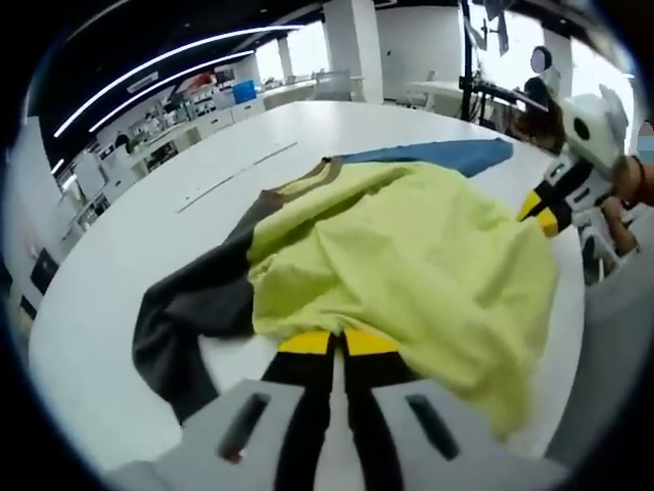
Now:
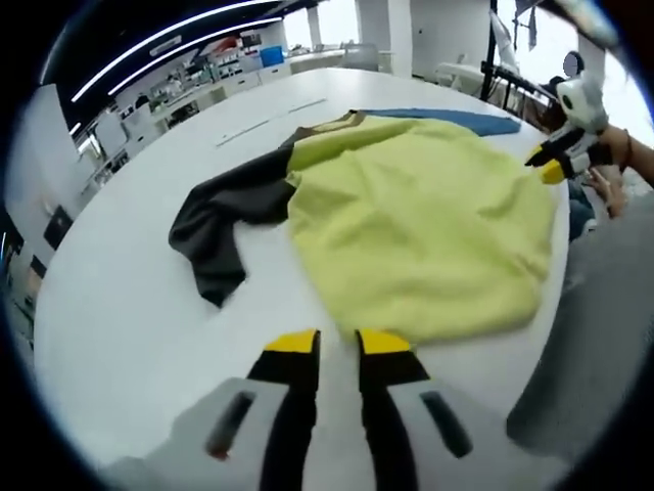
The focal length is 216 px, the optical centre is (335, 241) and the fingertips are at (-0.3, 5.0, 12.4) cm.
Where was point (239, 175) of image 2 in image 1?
[195, 273]
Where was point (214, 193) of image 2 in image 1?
[170, 299]
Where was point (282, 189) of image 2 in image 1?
[244, 291]
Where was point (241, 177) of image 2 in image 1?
[198, 275]
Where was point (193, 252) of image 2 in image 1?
[160, 383]
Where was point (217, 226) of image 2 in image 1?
[180, 348]
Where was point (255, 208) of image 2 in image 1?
[217, 319]
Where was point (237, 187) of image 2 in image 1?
[195, 289]
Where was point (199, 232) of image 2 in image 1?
[163, 355]
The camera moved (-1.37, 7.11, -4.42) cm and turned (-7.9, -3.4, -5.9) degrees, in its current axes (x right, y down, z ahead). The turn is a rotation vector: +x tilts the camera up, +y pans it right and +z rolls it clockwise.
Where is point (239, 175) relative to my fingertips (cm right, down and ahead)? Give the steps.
Match in image 1: (195, 273)
Lens distortion: too large to triangulate
Estimated depth ~ 23.1 cm
Right of the camera ~ -11.4 cm
Down from the camera ~ -7.9 cm
Offset = (right, down, depth) - fingertips = (-11.4, -7.9, 23.1) - (-0.3, 5.0, 12.4) = (-11.1, -12.9, 10.7) cm
Would closing now pinch that exact spot? no
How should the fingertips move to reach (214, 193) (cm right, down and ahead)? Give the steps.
Match in image 1: (170, 299)
Lens distortion: too large to triangulate
Estimated depth ~ 21.6 cm
Right of the camera ~ -14.0 cm
Down from the camera ~ -5.5 cm
Offset = (right, down, depth) - fingertips = (-14.0, -5.5, 21.6) - (-0.3, 5.0, 12.4) = (-13.7, -10.5, 9.2) cm
Would closing now pinch that exact spot? no
